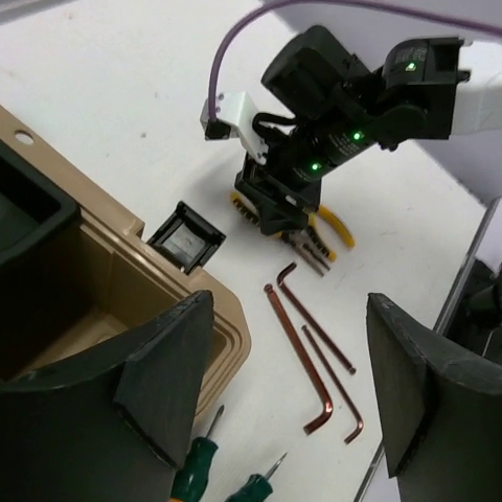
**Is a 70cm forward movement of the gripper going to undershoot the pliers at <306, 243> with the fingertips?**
No

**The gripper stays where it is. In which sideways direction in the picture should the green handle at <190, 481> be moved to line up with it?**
Right

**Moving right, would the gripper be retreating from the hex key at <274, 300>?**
Yes

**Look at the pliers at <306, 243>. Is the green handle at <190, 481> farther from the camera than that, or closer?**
Closer

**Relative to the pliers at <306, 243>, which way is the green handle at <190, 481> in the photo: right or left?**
Left

